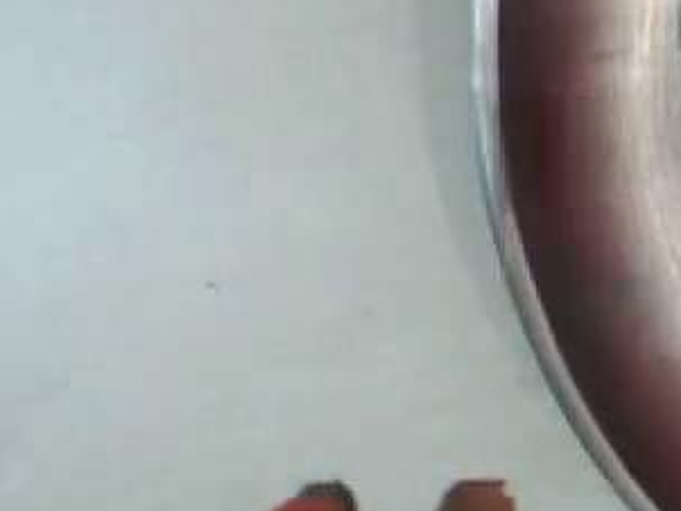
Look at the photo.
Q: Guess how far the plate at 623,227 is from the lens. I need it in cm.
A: 17.4
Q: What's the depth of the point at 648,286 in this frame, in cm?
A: 17.7
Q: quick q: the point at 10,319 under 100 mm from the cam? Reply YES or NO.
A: NO.
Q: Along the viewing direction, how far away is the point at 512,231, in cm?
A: 17.4
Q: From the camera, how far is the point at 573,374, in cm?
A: 17.9
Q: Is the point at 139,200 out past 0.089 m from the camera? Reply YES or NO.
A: YES.
